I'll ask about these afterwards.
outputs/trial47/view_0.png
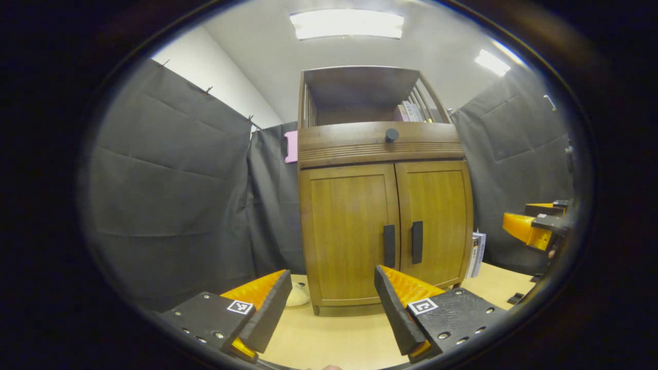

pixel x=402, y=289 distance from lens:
0.08 m
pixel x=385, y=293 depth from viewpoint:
0.08 m
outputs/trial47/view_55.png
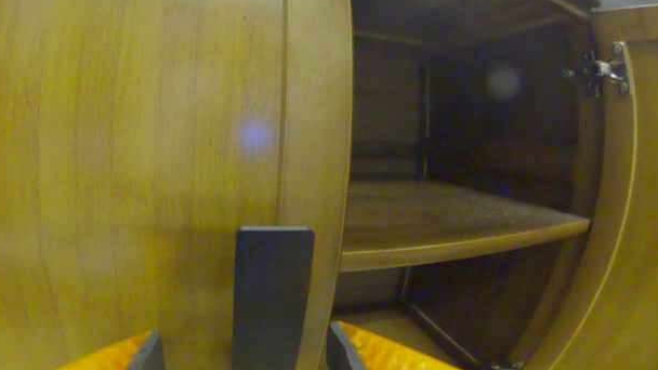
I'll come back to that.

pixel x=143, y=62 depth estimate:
0.12 m
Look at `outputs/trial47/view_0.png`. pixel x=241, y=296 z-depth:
0.07 m
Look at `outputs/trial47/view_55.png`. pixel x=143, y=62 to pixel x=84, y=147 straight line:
0.05 m
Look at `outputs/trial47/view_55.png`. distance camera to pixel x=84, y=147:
0.12 m
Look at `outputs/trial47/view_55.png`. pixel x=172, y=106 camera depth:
0.13 m
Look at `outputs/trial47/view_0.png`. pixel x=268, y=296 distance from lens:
0.07 m
